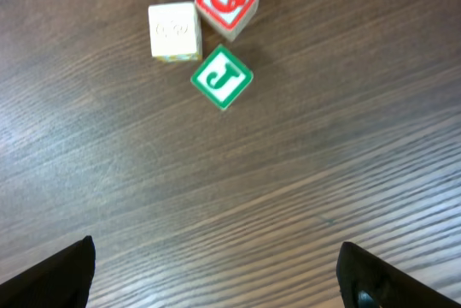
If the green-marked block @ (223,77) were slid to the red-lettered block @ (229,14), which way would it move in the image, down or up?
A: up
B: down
A
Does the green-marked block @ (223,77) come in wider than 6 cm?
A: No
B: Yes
A
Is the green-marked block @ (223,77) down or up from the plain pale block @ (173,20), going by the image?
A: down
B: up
A
